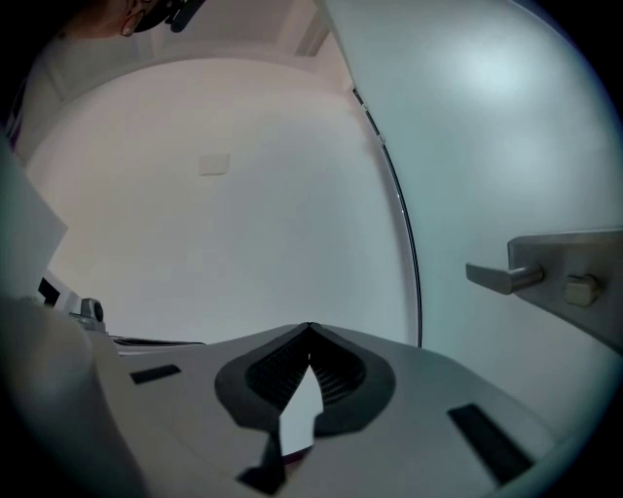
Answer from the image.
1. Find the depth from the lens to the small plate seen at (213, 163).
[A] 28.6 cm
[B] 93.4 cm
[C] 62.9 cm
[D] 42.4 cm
D
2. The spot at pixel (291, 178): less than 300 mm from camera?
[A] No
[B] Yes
A
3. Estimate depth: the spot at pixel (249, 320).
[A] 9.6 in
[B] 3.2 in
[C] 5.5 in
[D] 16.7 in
D
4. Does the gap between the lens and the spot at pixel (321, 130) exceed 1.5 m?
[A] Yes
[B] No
B
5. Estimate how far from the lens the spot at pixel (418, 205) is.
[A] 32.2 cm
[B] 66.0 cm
B
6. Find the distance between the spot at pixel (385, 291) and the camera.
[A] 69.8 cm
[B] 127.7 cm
A
